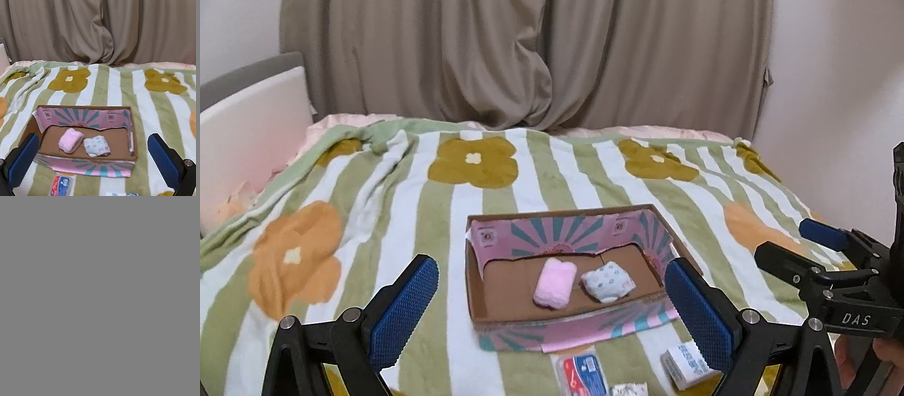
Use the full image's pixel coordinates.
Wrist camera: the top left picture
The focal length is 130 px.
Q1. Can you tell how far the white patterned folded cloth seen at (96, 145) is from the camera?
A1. Estimated at 0.357 m.

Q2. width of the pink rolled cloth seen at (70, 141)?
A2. Approximately 0.058 m.

